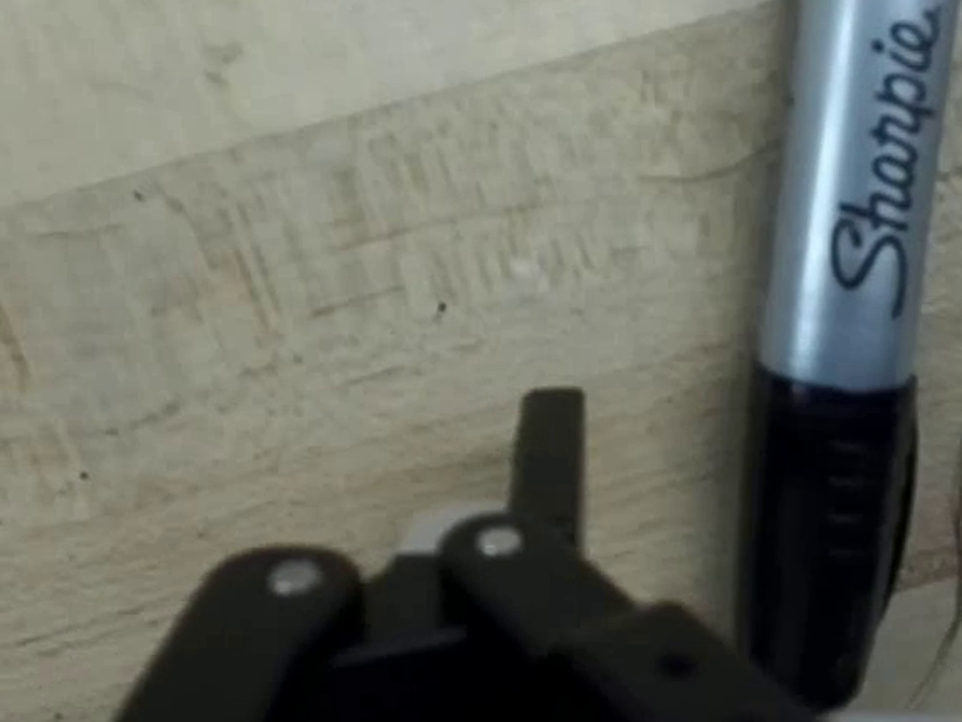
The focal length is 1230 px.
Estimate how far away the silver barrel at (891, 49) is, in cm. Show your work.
True size ≈ 2.0 cm
Edge pixels: (798, 37), (952, 57)
Size in the image = √((952 − 798)² + (57 − 37)²) = 155 px
Depth = focal length × true size / size in the image = 1230 × 2.0 / 155 = 15.9 cm
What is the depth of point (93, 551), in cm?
18.4
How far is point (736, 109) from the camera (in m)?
0.176
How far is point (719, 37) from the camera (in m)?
0.174
